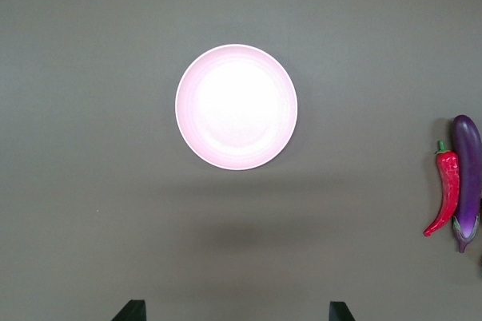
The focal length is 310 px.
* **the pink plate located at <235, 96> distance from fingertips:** 16 in
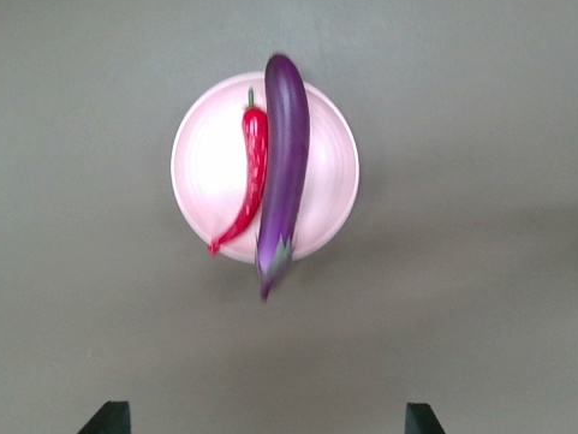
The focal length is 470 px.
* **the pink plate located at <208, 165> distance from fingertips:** 15 in
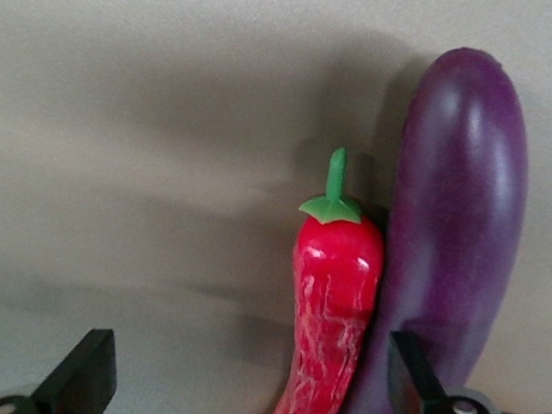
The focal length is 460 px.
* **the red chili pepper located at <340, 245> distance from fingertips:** 2 in
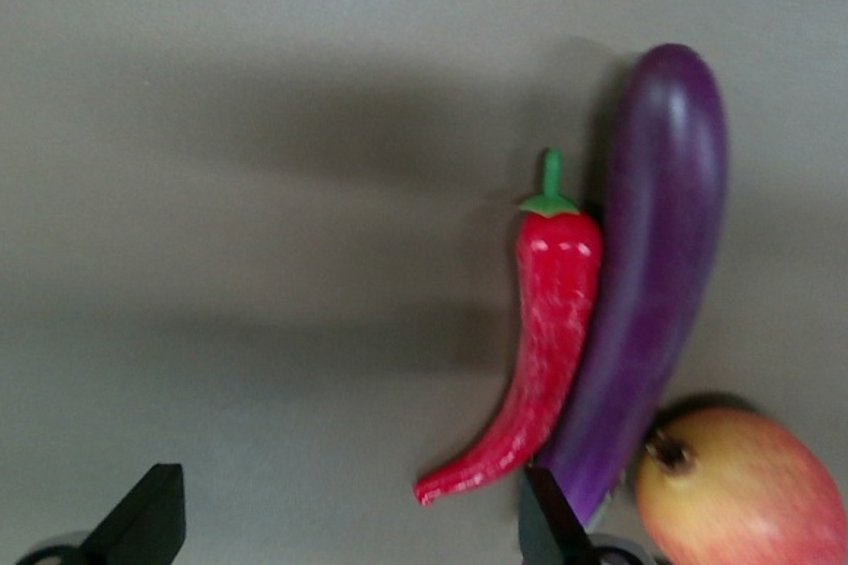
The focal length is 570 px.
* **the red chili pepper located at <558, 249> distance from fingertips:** 4 in
